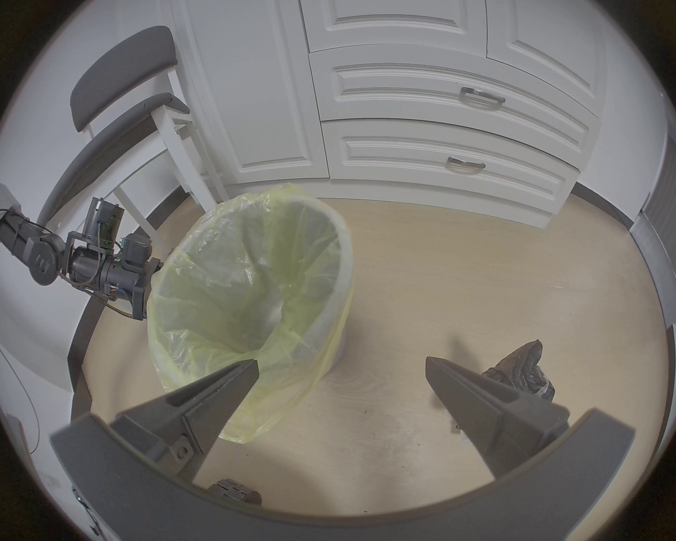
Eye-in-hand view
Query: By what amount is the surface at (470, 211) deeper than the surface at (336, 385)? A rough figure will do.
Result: 22 cm
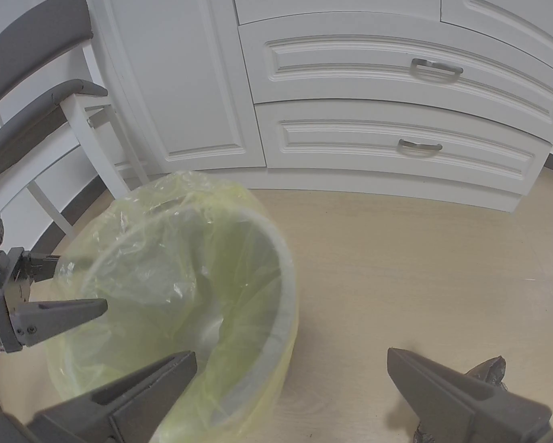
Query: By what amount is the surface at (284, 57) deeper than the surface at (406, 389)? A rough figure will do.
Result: 33 cm
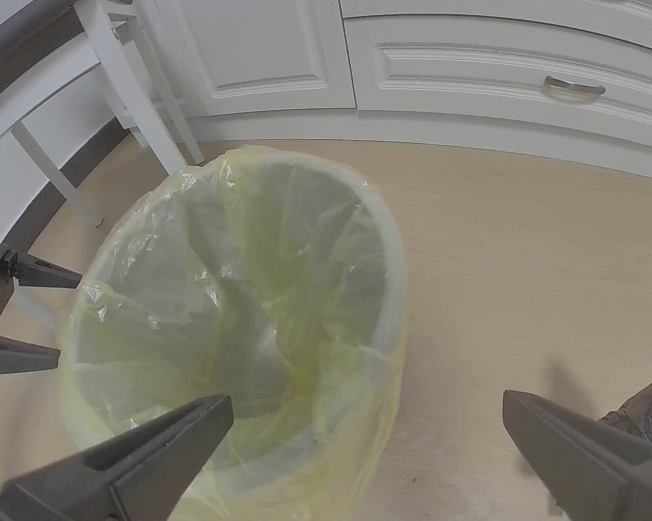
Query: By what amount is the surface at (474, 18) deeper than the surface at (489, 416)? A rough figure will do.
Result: 5 cm
